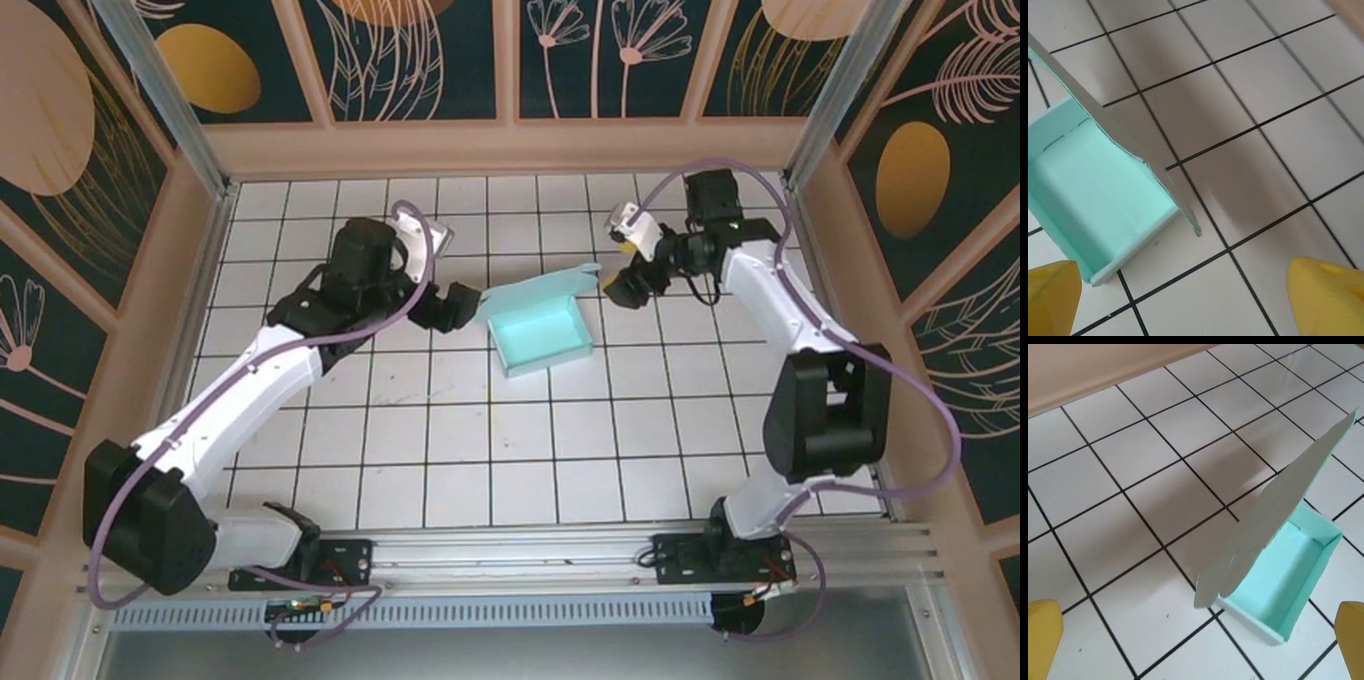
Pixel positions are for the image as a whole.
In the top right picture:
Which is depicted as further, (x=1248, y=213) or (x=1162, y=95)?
(x=1162, y=95)

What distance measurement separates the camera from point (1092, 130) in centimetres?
29.3

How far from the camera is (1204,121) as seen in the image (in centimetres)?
31.5

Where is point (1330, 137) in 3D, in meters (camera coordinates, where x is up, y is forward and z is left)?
(0.035, 0.325, -0.153)

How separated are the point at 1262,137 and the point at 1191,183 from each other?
9.8 centimetres

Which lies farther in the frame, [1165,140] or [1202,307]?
[1165,140]

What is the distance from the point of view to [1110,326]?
0.230 m

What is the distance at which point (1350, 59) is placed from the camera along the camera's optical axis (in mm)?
371

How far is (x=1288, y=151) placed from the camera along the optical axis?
0.312 metres

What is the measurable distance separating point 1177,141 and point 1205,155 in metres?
0.034

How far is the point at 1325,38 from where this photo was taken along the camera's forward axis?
380 mm

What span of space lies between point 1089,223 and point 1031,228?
55 millimetres

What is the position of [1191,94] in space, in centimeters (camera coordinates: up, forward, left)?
(8.7, 32.6, 0.6)

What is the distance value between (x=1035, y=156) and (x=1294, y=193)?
0.272 meters

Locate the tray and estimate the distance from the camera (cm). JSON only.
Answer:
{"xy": [1085, 189], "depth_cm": 27.0}

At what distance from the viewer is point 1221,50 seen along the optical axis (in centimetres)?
35.5

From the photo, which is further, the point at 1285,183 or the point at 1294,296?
the point at 1285,183

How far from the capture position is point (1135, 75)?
0.327 m
